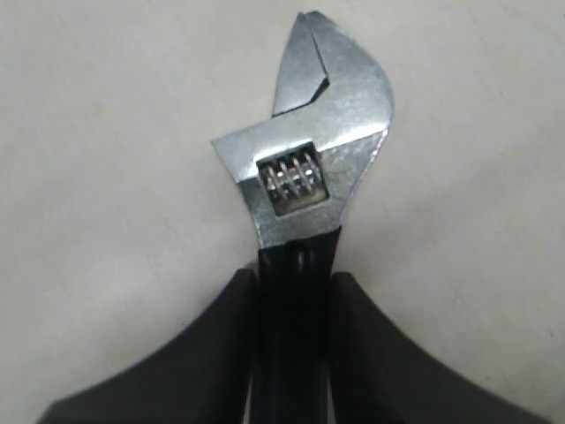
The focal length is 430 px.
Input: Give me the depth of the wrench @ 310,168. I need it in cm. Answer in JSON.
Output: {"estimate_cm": 12.1}
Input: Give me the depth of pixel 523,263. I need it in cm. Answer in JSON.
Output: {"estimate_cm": 12.2}
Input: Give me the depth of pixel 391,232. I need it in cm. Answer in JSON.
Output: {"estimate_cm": 12.3}
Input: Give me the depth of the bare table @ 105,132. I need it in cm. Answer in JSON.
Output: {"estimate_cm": 12.5}
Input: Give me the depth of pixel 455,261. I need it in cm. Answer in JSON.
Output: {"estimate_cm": 12.2}
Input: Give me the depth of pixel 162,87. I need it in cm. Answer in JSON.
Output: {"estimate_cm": 12.4}
